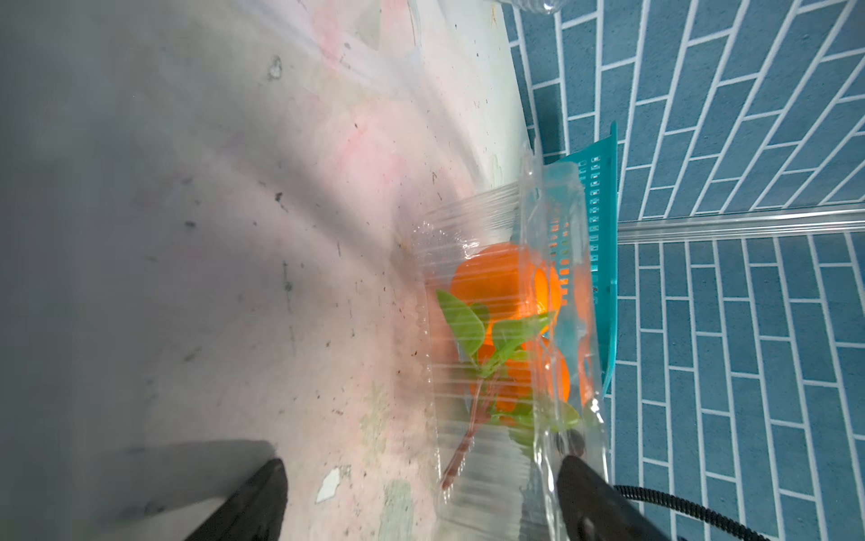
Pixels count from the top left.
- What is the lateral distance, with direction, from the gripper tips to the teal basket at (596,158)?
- Right 0.191 metres.
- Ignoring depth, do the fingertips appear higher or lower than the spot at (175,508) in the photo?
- Higher.
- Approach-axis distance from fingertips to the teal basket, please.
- 0.295 metres.
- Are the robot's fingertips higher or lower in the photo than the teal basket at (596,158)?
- Lower.
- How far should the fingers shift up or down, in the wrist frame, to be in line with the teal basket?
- Up 0.056 metres.
